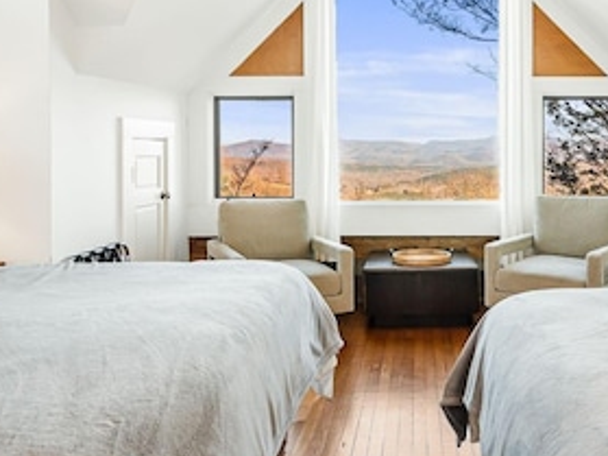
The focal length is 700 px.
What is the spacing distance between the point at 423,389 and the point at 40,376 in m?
2.31

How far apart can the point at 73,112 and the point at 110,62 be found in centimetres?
46

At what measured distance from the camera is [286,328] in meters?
2.19

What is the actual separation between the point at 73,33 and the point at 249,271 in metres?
2.05

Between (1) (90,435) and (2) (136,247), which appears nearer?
(1) (90,435)

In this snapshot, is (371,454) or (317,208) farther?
(317,208)

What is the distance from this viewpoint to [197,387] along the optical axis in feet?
4.80

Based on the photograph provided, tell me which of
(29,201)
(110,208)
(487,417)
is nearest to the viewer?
(487,417)

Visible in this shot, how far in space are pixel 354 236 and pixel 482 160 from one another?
117 centimetres

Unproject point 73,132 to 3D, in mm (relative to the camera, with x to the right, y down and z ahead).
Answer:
(-1172, -510, 3870)

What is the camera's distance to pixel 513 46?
494 cm

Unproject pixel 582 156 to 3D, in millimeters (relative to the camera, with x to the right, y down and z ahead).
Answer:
(2194, -562, 5214)

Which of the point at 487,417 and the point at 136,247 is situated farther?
the point at 136,247

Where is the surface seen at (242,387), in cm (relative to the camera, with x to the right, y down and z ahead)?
(-13, 36, 167)

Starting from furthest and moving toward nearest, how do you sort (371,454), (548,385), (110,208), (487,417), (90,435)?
(110,208) > (371,454) > (487,417) > (548,385) > (90,435)

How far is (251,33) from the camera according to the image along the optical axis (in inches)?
212

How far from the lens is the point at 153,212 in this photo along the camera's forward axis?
4967 millimetres

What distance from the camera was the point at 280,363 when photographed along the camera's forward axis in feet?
6.69

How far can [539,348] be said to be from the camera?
163 cm

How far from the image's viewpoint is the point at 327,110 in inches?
205

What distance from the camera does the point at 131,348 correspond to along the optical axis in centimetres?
155

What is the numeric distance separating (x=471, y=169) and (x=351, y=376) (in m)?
2.37

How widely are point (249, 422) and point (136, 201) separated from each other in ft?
10.5
